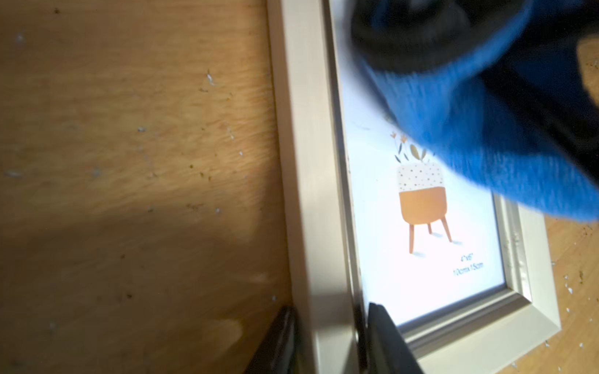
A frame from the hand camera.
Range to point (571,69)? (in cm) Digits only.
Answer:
8.6
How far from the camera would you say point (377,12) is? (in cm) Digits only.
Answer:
9.7
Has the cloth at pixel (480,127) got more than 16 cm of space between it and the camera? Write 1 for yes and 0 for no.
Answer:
0
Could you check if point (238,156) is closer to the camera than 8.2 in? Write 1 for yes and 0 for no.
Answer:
1
